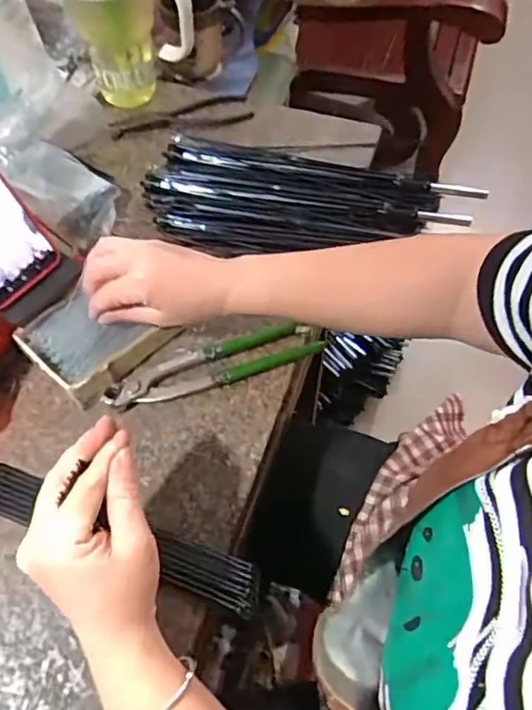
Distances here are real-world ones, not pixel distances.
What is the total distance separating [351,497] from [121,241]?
33.7 centimetres

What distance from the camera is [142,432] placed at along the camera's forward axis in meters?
0.477

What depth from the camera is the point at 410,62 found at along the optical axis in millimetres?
1438

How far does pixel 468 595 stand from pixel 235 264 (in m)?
0.284

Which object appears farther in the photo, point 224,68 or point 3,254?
point 224,68

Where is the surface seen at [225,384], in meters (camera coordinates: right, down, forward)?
(-0.036, 0.027, 0.498)

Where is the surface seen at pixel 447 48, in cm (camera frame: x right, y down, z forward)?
(45.4, -76.5, 139.5)

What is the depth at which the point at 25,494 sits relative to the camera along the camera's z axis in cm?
45.1

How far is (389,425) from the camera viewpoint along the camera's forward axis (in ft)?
4.320

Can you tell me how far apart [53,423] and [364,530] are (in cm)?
30.4

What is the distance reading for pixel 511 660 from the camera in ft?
0.773

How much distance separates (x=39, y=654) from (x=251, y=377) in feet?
0.866

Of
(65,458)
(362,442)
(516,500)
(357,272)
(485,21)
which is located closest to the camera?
(516,500)

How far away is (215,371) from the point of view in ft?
1.671

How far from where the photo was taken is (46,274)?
1.610 ft

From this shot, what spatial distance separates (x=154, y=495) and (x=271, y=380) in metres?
0.142

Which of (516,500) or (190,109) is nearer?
(516,500)

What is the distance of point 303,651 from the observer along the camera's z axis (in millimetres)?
1080

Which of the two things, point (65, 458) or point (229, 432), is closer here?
point (65, 458)

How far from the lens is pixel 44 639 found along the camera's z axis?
39.5cm

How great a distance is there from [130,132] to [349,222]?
0.991 ft

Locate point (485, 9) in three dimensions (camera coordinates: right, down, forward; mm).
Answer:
(460, -725, 1172)

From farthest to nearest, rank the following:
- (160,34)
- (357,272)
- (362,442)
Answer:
1. (160,34)
2. (362,442)
3. (357,272)
